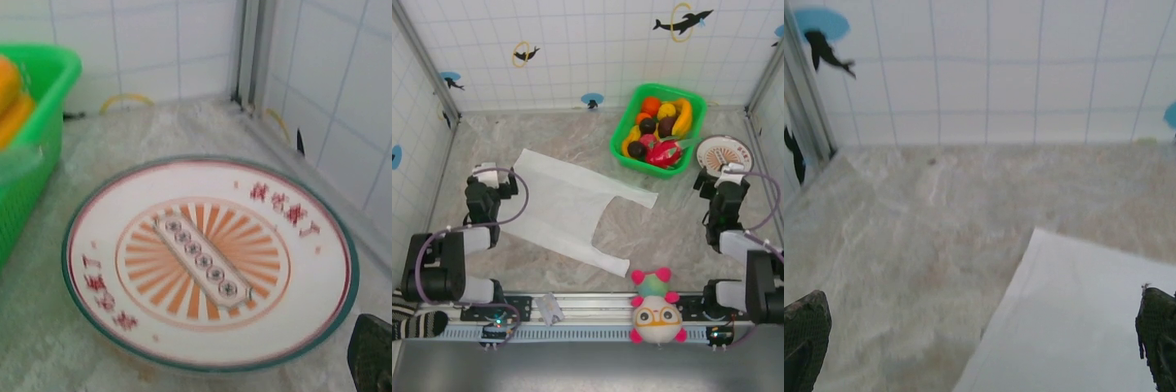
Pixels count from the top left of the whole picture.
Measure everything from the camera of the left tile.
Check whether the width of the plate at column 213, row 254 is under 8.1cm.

Nope

